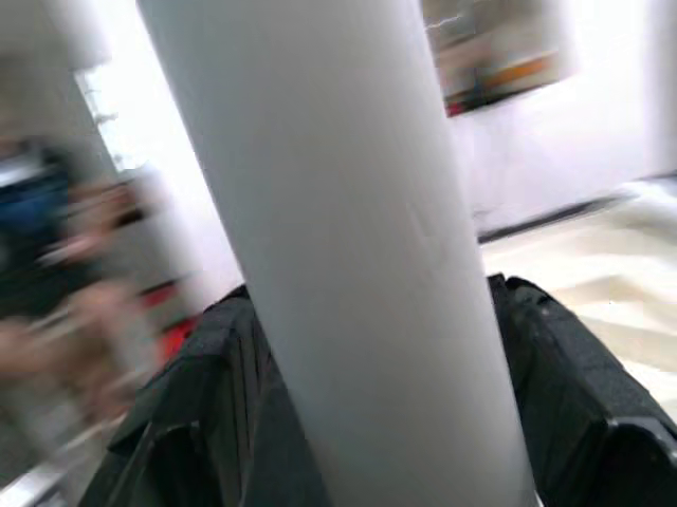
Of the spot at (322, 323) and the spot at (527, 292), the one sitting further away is the spot at (527, 292).
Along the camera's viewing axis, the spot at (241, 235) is 6 centimeters out.
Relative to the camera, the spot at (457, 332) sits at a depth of 6 centimeters.
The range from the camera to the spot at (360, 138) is 5 centimeters.
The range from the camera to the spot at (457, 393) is 6 centimeters.
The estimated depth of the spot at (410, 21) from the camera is 6 centimeters.
